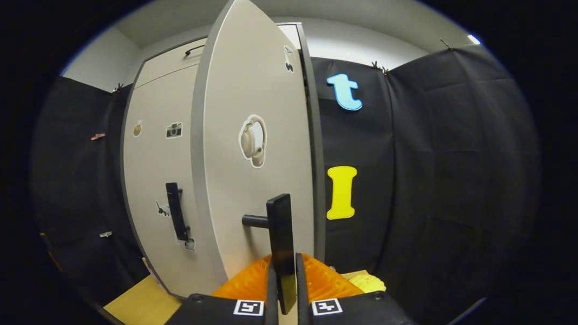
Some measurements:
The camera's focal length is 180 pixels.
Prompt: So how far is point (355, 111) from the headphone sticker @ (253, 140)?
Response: 833 mm

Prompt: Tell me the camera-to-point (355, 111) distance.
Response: 837 mm

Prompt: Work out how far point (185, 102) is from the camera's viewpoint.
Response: 306 mm

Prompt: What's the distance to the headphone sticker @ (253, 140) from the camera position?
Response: 158 mm

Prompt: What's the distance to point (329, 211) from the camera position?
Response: 847 mm

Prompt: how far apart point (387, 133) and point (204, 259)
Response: 1048 mm

